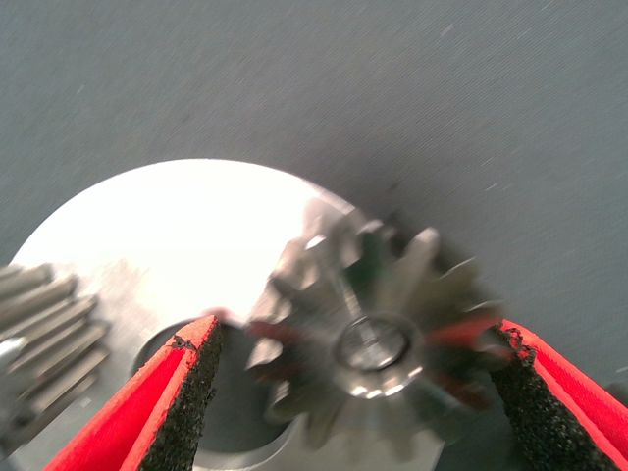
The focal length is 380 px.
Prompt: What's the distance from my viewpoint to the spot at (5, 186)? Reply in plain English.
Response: Measured from the camera, the spot at (5, 186) is 10.3 cm away.

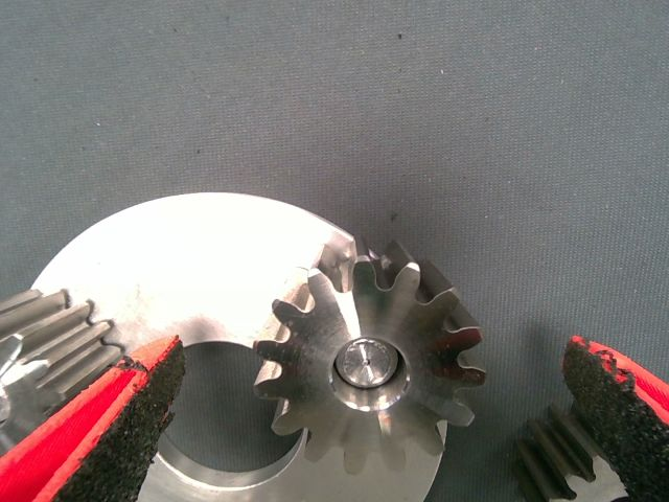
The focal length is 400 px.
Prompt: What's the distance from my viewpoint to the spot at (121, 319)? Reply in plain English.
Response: Measured from the camera, the spot at (121, 319) is 11.6 cm away.

